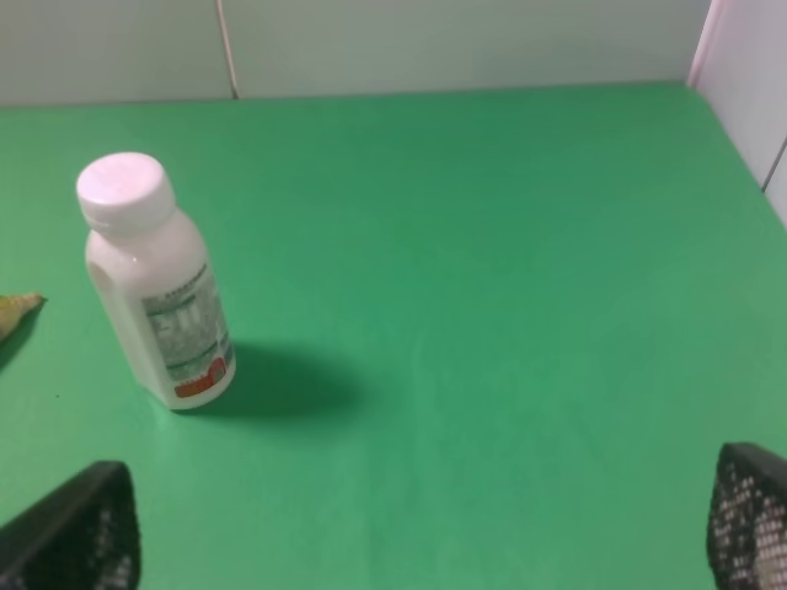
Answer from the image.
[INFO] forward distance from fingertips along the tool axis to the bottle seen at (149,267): 23.4 centimeters.
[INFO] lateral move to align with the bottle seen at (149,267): Left 11.0 centimeters.
